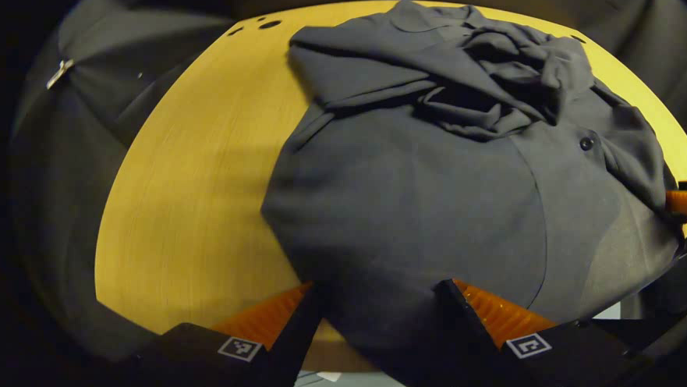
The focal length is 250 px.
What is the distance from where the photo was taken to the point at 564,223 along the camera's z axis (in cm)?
13.2

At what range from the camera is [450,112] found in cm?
17.3

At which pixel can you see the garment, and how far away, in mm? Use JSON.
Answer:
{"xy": [412, 206], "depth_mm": 161}

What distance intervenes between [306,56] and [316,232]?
22.3 centimetres

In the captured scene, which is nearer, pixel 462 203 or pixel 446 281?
pixel 446 281

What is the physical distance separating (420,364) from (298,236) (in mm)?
122

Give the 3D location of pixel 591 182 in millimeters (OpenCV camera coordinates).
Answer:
(220, -7, 141)

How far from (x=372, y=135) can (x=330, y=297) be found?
0.456 feet

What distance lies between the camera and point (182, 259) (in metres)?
0.172

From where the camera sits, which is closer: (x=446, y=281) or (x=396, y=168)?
(x=446, y=281)

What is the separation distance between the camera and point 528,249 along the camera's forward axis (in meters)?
0.131

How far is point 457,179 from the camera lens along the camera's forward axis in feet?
0.538

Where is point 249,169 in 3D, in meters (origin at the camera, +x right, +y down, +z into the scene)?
(-0.083, -0.022, 0.207)

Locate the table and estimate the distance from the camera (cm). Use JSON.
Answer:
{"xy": [194, 206], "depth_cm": 19.7}

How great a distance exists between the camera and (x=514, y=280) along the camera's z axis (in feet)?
0.405

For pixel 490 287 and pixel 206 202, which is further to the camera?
pixel 206 202

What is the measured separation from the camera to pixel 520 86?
0.496ft

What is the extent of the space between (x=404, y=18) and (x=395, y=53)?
0.896ft

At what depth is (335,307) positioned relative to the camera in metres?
0.138
